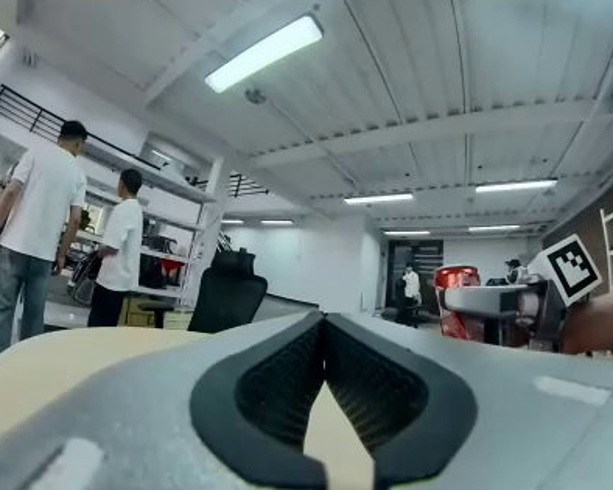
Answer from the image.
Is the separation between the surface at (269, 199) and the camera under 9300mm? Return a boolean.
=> true
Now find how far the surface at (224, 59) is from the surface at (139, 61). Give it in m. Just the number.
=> 1.067
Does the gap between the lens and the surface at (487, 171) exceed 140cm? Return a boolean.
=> true
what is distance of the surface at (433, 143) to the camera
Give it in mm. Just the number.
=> 2596
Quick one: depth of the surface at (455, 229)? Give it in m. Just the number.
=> 4.966
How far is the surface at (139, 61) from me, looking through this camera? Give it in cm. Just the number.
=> 175.6
